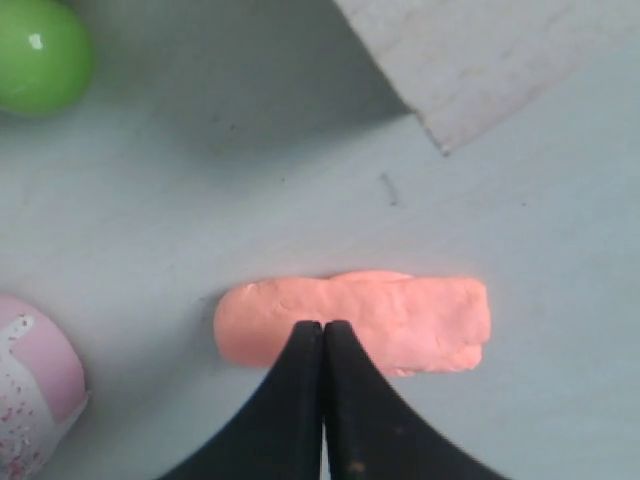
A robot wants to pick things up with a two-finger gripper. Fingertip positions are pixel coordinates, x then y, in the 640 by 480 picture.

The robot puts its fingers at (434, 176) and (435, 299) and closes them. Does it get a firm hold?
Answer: No

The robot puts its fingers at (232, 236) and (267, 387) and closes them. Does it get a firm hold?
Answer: Yes

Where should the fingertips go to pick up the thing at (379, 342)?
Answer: [[209, 308], [504, 332]]

